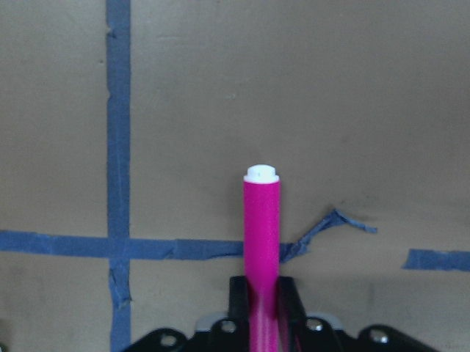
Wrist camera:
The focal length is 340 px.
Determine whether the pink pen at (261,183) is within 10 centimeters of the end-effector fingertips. Yep
